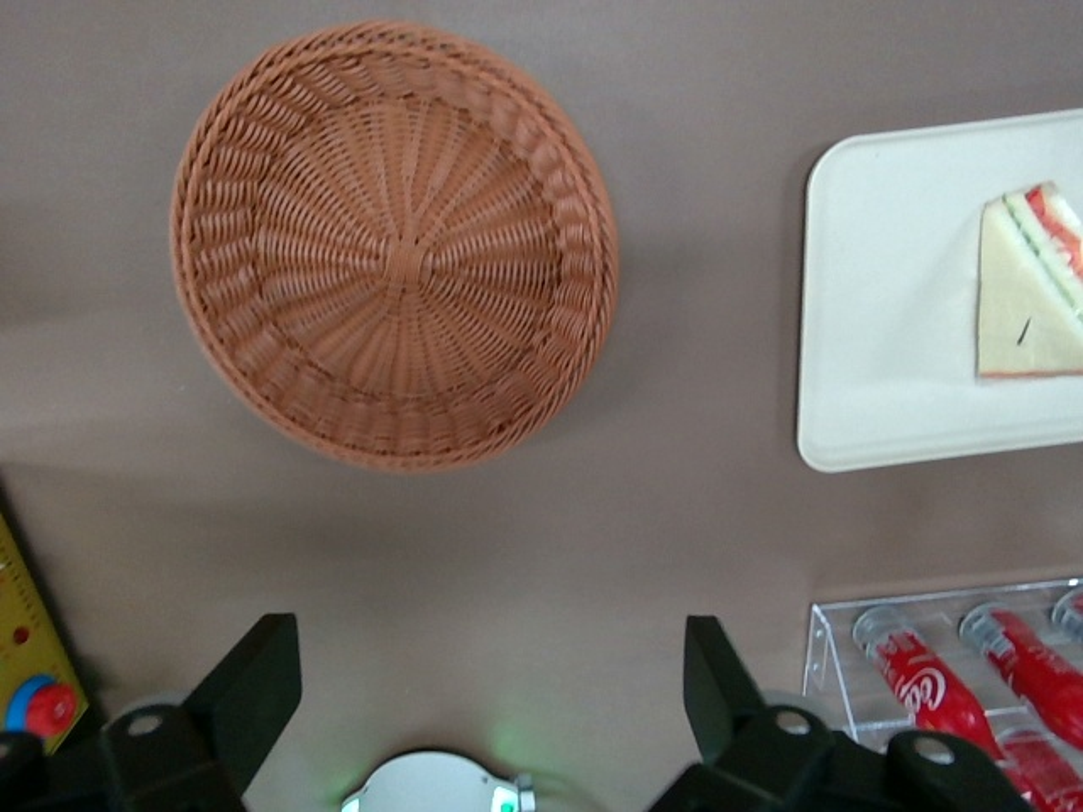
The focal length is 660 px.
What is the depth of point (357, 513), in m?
0.567
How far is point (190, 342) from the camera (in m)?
0.501
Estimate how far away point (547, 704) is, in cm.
66.3
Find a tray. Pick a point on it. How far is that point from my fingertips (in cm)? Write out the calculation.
Where the fingertips would meet: pixel (497, 625), depth ~ 16.3 cm
Tray: pixel (880, 288), depth ~ 50.7 cm
Ahead = object depth - fingertip depth = 50.7 - 16.3 = 34.4 cm
Right of the fingertips ~ 27.2 cm
Down from the fingertips ~ -15.1 cm
Straight-line distance = sqrt(ahead**2 + right**2 + down**2) = sqrt(34.4**2 + 27.2**2 + (-15.1)**2) = 46.4 cm
